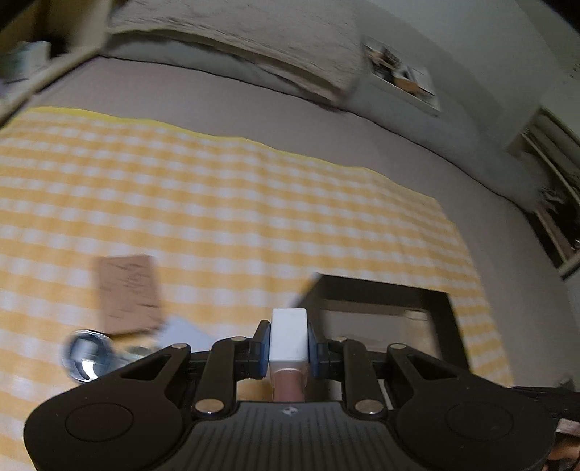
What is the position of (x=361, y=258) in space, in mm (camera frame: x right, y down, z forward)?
(106, -10, 390)

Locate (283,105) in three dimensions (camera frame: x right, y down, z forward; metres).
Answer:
(-0.016, -0.406, 0.609)

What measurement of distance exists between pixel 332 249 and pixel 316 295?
148mm

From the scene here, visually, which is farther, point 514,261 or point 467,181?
point 467,181

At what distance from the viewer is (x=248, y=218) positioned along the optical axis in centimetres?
35.1

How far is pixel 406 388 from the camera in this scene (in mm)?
72

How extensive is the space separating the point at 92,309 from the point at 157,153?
0.827 ft

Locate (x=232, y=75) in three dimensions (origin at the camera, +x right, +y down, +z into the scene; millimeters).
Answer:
(-158, -523, 606)

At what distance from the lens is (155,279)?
0.782ft

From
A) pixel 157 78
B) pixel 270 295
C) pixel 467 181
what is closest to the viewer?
pixel 270 295

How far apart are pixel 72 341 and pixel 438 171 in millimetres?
994

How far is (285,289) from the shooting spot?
0.32 meters

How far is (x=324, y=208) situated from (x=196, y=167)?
20.9 cm

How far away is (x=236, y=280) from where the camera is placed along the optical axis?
0.30 meters

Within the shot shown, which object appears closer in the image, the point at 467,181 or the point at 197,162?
the point at 197,162

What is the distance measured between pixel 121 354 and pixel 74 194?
0.706ft

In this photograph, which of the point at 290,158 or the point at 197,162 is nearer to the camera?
the point at 197,162

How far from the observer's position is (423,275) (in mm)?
425

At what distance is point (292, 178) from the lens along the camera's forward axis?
1.433ft

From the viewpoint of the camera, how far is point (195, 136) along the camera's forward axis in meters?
0.40

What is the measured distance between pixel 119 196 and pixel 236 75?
0.55 meters

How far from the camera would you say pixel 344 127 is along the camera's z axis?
667mm

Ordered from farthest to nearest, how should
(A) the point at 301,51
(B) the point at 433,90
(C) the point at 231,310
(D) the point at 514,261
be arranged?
(B) the point at 433,90 → (D) the point at 514,261 → (A) the point at 301,51 → (C) the point at 231,310
